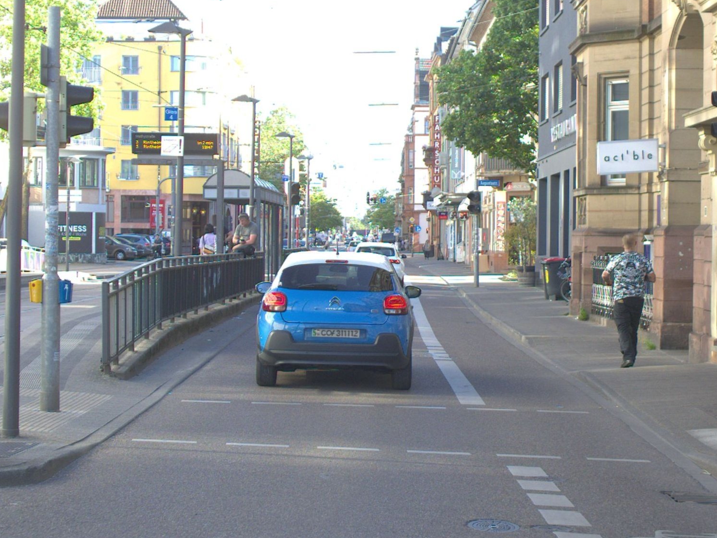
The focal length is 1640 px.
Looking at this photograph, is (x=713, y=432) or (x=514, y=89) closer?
(x=713, y=432)

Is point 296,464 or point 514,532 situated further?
point 296,464

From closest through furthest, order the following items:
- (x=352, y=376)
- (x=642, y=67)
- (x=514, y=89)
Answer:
(x=352, y=376) → (x=642, y=67) → (x=514, y=89)

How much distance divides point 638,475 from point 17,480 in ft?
13.4

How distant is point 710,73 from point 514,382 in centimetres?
821

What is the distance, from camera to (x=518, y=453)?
1179 cm

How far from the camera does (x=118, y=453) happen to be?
417 inches

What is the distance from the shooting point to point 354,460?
10855 millimetres

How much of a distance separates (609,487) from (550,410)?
498cm

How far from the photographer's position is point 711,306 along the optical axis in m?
22.2

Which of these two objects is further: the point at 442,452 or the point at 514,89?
the point at 514,89

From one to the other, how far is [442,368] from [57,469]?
11.1m

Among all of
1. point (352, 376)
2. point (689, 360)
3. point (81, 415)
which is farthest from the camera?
point (689, 360)

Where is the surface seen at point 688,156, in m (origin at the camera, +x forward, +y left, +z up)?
(24.63, -4.94, 1.68)

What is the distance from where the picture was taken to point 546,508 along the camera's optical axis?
898 cm

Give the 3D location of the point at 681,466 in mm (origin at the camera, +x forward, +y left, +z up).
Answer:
(11596, -2275, -1381)

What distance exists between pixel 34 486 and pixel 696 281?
17080mm

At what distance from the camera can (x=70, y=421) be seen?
12.4 metres

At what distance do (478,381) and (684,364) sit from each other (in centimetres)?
332

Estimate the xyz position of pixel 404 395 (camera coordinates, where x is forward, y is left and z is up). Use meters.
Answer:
(16.27, -0.45, -1.25)

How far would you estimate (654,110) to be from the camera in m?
31.5

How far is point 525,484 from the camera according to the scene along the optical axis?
10052 millimetres

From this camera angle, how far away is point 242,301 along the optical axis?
30.8 meters
